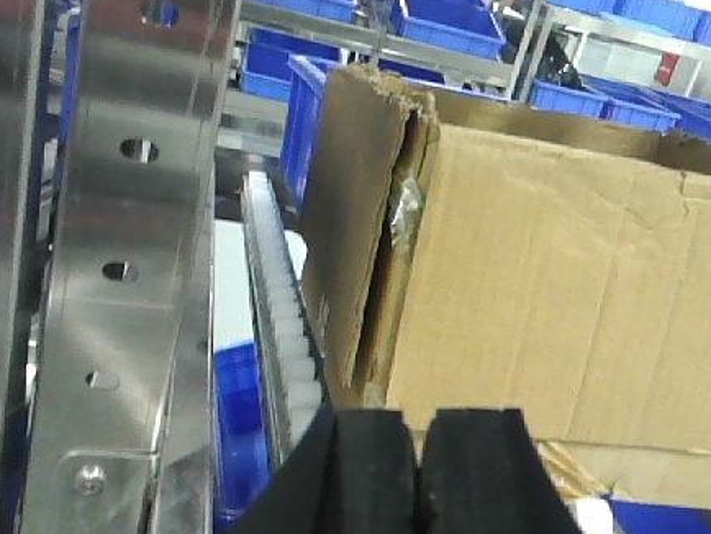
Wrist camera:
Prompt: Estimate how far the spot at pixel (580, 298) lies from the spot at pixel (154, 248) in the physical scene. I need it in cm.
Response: ~23.5 centimeters

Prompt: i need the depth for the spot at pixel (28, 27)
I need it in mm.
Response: ~245 millimeters

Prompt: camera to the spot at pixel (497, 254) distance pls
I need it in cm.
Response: ~41.6 centimeters

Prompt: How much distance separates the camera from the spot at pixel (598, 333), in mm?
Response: ~437 millimeters

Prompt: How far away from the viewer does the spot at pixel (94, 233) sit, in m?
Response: ~0.291 meters

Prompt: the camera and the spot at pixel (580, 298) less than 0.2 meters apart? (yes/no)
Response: no

